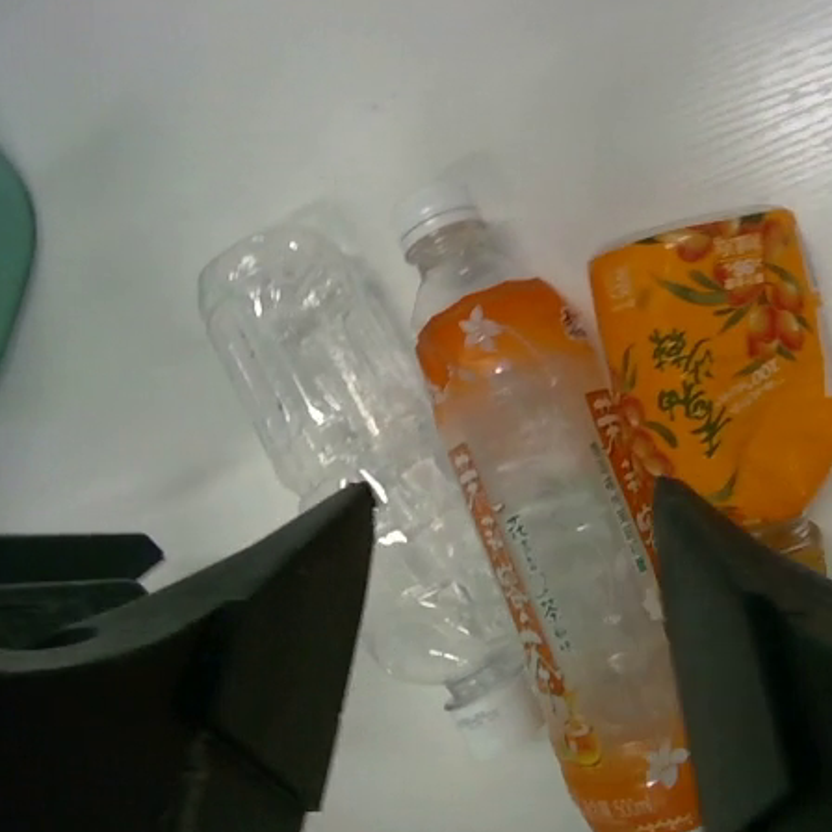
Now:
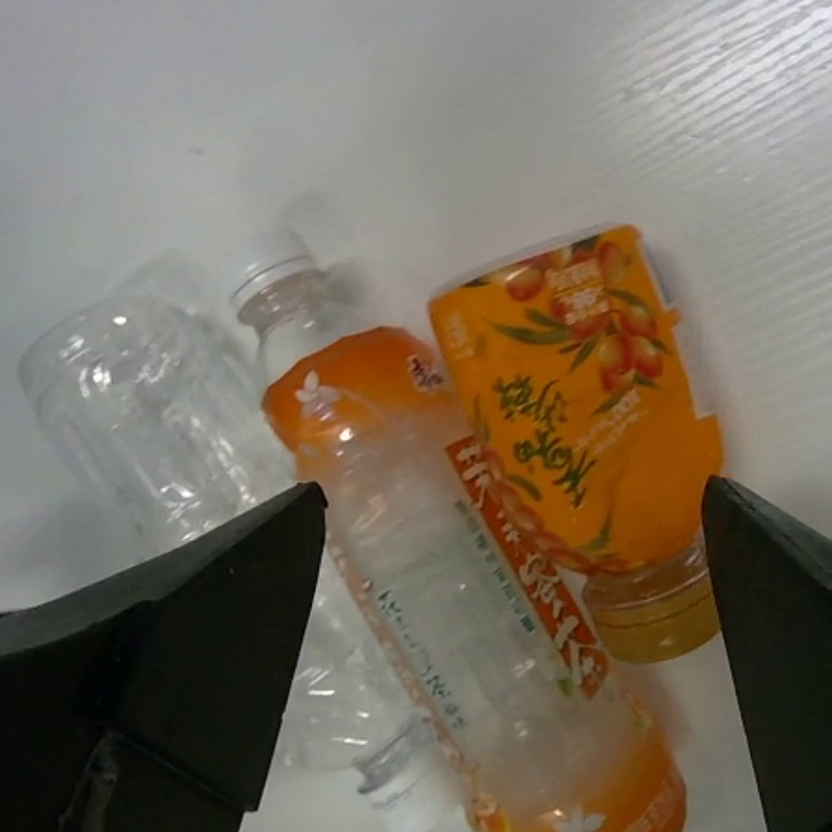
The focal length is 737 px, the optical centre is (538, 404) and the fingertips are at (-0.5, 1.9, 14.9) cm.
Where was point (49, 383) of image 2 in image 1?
[221, 297]
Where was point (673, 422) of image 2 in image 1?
[804, 395]
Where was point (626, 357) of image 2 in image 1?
[772, 328]
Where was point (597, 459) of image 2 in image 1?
[732, 417]
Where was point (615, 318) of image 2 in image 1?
[768, 290]
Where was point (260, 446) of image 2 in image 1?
[393, 381]
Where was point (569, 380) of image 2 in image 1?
[719, 340]
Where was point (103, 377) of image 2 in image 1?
[274, 295]
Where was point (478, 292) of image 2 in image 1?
[648, 250]
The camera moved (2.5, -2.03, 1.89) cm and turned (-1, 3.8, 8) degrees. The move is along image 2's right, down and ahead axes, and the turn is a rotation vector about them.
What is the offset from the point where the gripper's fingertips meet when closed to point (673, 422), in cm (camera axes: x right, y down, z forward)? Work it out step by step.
Same point in image 1: (804, 395)
Lens distortion: small
Without the rotation = (804, 395) rotated by (1, -3.8, -8) degrees = (746, 350)
Disparity in x = 746 − 673 = 73 px
Pixels from centre = 746 − 538 = 208 px
Depth = (focal length × move right − pixels from centre × move ahead) / disparity = (737 × 2.5 − 208 × 1.89) / 73 = (1842.5 − 393.12) / 73 = 1449.38 / 73 = 19.9 cm
Right of the camera = (x − centre x) × depth / focal length = (673 − 538) × 19.9 / 737 = 3.6 cm
Down from the camera = (y − centre y) × depth / focal length = (422 − 404) × 19.9 / 737 = 0.5 cm
Offset = (right, down, depth) − fingertips = (3.6, 0.5, 19.9) − (-0.5, 1.9, 14.9) = (4.1, -1.4, 5.0) cm
Would the fingertips close on that exact spot? no
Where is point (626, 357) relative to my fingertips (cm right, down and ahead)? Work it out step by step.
Same point in image 1: (772, 328)
Lens distortion: small
Without the rotation = (772, 328) rotated by (1, -3.8, -8) degrees = (706, 289)
Disparity in x = 706 − 626 = 80 px
Pixels from centre = 706 − 538 = 168 px
Depth = (focal length × move right − pixels from centre × move ahead) / disparity = (737 × 2.5 − 168 × 1.89) / 80 = (1842.5 − 317.52) / 80 = 1524.98 / 80 = 19.1 cm
Right of the camera = (x − centre x) × depth / focal length = (626 − 538) × 19.1 / 737 = 2.3 cm
Down from the camera = (y − centre y) × depth / focal length = (357 − 404) × 19.1 / 737 = -1.2 cm
Offset = (right, down, depth) − fingertips = (2.3, -1.2, 19.1) − (-0.5, 1.9, 14.9) = (2.8, -3.1, 4.2) cm
Would the fingertips close on that exact spot? no
